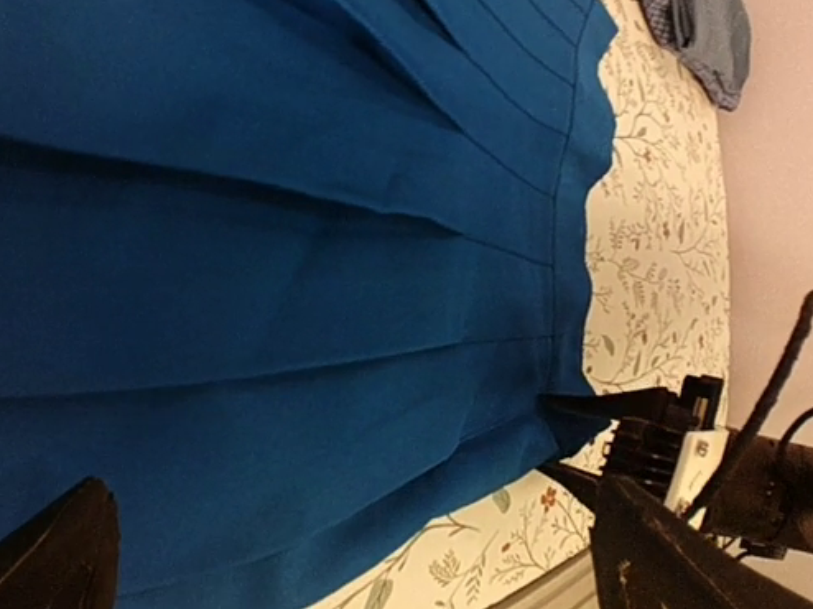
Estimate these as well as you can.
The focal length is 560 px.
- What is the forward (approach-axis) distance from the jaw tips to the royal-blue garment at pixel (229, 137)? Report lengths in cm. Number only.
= 12.4
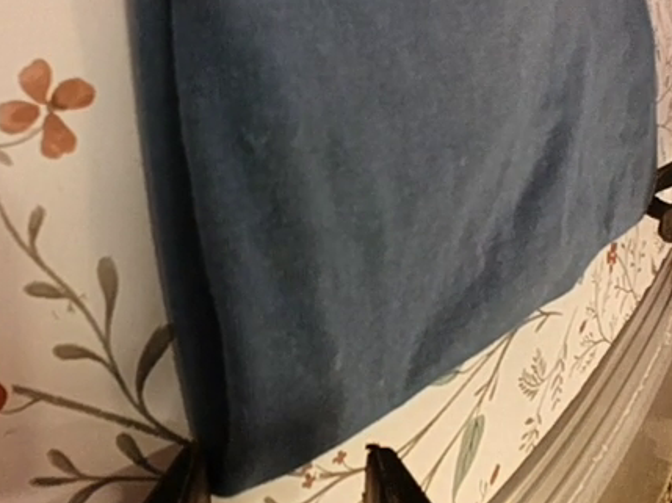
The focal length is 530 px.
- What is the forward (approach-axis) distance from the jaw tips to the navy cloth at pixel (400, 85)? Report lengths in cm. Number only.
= 5.7
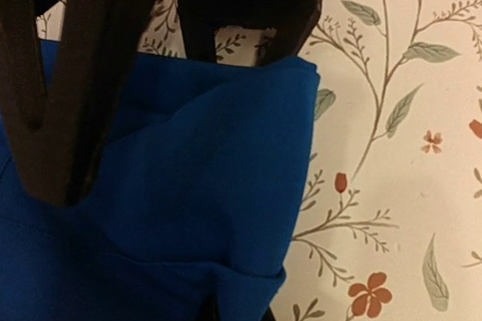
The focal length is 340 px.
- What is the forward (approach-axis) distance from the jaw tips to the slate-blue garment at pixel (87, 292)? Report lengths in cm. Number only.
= 0.6
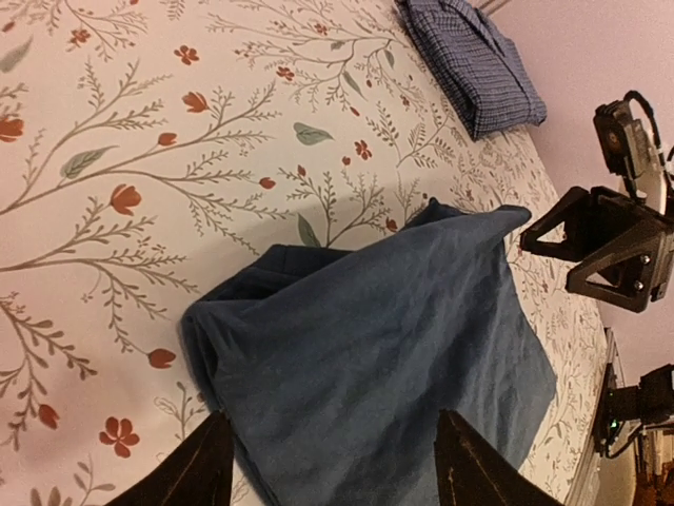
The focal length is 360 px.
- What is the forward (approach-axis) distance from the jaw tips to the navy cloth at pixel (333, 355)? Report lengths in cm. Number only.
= 6.4
